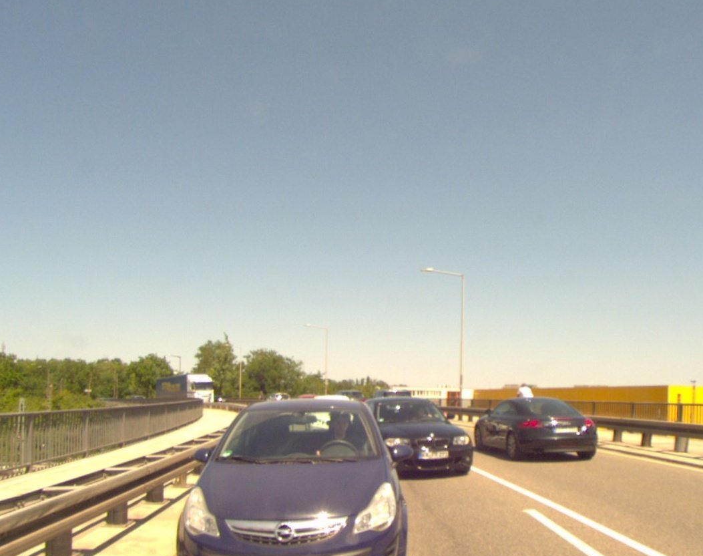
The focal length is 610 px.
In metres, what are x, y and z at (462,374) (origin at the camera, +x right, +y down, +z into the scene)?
(6.84, 5.82, 36.09)

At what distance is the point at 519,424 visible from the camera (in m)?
12.1

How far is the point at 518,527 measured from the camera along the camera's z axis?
264 inches

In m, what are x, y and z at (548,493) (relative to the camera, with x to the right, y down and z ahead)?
(3.09, 3.32, 8.89)

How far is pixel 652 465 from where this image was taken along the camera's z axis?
11730 mm

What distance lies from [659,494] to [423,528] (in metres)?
4.17

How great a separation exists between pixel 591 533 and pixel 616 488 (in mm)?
3178

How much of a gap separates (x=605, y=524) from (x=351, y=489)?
410 cm

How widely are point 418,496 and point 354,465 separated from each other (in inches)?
161

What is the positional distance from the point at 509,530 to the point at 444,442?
351 cm

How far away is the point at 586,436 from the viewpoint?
11156mm

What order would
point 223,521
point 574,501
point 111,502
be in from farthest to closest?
point 574,501 → point 111,502 → point 223,521

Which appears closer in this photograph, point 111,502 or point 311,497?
point 311,497

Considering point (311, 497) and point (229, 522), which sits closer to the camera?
point (229, 522)

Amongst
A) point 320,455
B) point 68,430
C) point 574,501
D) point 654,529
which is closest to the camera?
point 320,455

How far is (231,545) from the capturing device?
3619 mm

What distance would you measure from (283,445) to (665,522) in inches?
186

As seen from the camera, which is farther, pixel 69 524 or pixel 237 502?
pixel 69 524

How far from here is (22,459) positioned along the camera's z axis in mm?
9564

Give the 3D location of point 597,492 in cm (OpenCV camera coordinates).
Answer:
(386, 330, 884)

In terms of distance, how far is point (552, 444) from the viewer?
436 inches

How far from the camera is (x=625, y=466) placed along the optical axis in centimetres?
1156

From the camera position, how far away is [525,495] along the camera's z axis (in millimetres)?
8804
